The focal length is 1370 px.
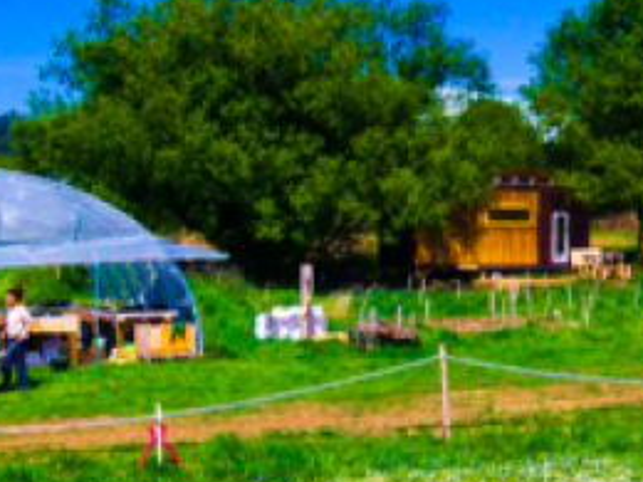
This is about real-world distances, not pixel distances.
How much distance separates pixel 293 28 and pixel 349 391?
19485 millimetres

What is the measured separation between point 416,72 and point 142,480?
3623 centimetres

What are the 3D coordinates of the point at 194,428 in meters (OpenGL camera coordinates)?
(-1.77, -2.63, -19.25)

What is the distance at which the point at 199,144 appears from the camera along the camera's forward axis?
128 feet

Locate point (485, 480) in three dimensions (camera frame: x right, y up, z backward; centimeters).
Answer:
(178, -259, -1469)

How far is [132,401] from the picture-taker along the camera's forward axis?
21.7 m

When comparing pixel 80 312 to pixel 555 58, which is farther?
pixel 555 58

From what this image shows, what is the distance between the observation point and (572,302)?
3432cm

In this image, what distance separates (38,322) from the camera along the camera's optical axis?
85.7 ft

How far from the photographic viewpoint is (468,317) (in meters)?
32.7

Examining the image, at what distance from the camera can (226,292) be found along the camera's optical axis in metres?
36.1

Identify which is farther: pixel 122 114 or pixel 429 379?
pixel 122 114

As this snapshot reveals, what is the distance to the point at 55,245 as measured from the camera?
28.2 metres

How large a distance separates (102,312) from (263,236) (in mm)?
12666

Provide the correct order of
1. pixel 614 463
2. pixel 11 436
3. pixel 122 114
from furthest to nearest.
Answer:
pixel 122 114, pixel 11 436, pixel 614 463

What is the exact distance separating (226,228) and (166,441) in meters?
24.1

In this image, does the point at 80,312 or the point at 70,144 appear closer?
the point at 80,312

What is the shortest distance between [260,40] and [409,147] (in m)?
5.30

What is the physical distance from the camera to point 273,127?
1581 inches

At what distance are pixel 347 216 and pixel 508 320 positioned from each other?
10.1 meters

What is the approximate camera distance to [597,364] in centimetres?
2467

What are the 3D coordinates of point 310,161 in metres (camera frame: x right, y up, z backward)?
(-0.30, 2.28, -39.91)

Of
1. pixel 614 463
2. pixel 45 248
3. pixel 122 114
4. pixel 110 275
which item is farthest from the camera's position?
pixel 122 114
